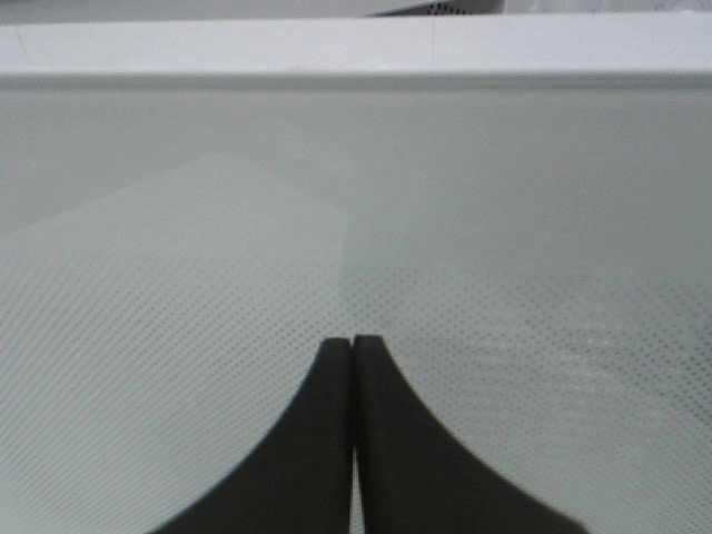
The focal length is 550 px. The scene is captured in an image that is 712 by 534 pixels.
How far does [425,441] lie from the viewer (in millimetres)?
78

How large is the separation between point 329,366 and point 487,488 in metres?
0.04

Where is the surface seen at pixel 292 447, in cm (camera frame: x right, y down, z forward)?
(-0.9, 2.9, 7.8)

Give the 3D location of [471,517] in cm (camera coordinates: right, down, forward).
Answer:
(1.3, 2.9, 5.9)

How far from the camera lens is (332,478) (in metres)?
0.07

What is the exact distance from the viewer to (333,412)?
0.287 ft

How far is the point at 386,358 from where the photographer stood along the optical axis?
0.10 meters

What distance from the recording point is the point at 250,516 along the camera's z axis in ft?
0.20

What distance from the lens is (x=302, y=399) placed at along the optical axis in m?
0.09

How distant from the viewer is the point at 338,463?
7.4 cm

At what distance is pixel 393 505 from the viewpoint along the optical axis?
2.46 inches

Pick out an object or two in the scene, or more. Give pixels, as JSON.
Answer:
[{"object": "dotted door panel", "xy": [356, 200]}]
